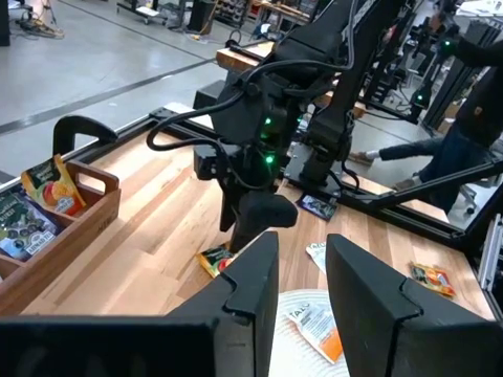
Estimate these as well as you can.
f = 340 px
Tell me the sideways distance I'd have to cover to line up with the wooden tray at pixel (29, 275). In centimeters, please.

left 24.4

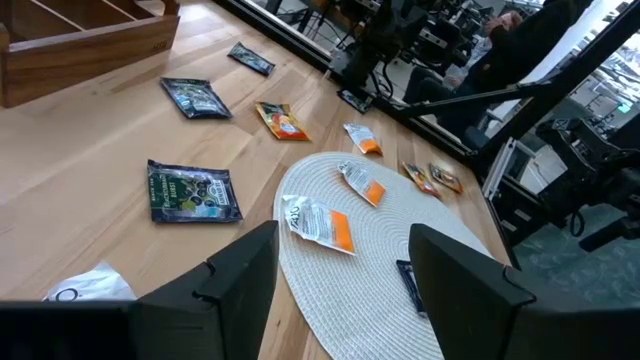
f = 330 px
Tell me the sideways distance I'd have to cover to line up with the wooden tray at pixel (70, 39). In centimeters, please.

left 22.6

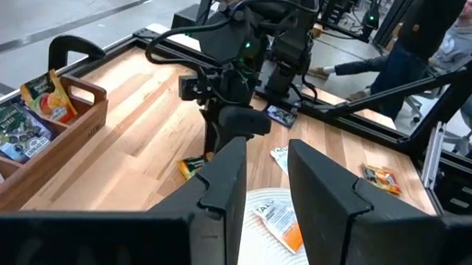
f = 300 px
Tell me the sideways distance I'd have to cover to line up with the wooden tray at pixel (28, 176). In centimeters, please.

left 24.4

